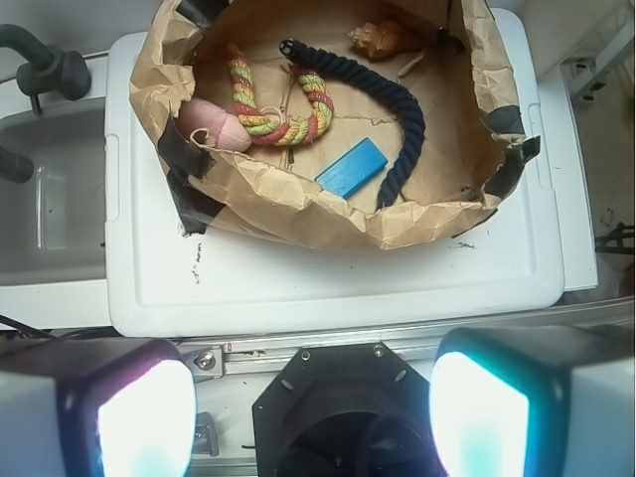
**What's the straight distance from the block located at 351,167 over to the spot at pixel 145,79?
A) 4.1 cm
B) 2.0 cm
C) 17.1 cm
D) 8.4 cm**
C)

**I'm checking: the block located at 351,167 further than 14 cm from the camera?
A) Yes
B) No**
A)

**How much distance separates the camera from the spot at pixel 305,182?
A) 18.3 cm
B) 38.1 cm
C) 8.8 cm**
A)

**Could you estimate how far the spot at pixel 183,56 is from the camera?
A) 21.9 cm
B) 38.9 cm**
A)

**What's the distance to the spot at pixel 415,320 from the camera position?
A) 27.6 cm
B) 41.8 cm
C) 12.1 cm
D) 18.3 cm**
A)

